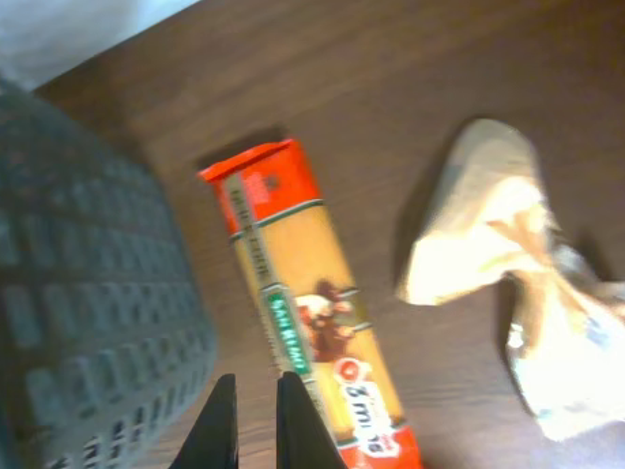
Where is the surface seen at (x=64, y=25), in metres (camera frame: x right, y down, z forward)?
(-0.230, -0.195, 0.384)

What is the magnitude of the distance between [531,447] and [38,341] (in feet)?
1.133

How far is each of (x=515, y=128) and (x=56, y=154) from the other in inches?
13.03

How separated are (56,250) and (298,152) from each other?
0.216 m

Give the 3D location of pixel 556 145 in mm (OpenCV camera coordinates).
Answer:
(185, -68, 357)

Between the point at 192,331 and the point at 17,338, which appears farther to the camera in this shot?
the point at 192,331

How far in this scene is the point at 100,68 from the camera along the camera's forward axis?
1.441 ft

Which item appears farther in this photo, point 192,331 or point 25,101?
point 192,331

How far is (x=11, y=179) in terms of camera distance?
0.605 ft

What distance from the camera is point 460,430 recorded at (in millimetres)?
355

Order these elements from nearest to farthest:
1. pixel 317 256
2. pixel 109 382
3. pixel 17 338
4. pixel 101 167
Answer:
1. pixel 17 338
2. pixel 109 382
3. pixel 101 167
4. pixel 317 256

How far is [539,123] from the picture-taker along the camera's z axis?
0.361 m

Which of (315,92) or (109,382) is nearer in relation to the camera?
(109,382)

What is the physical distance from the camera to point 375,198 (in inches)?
14.93

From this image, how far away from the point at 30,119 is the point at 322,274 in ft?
0.738

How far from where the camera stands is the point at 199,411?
393mm

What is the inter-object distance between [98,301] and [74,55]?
0.327 meters

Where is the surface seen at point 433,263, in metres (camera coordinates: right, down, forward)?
(0.088, 0.022, 0.337)

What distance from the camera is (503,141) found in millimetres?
338

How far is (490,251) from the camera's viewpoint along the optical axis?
1.045 feet

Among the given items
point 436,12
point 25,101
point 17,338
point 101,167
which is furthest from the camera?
point 436,12

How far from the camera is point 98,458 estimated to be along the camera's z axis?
185 millimetres

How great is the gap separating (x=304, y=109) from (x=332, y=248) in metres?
0.131
